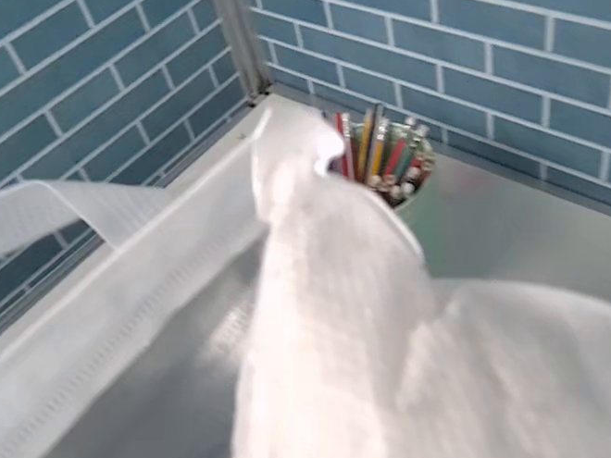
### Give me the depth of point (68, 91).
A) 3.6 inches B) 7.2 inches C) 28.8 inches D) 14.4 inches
C) 28.8 inches

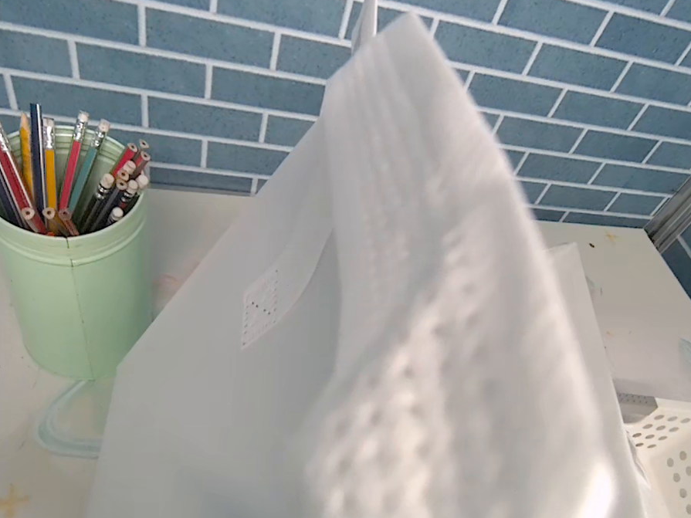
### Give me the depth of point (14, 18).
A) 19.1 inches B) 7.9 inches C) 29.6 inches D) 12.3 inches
A) 19.1 inches

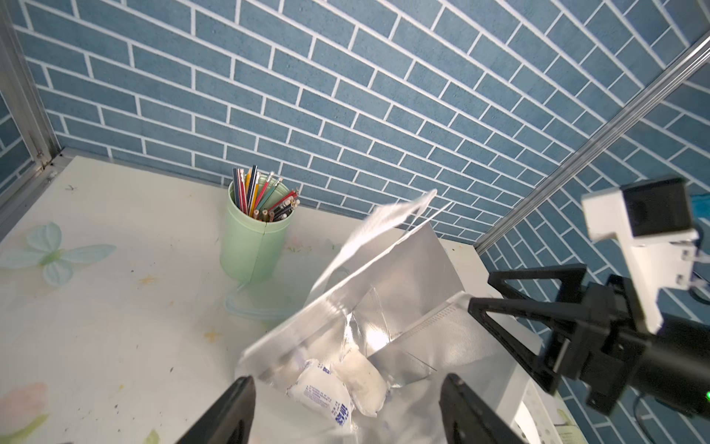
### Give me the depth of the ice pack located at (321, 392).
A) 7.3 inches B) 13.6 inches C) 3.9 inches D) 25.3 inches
B) 13.6 inches

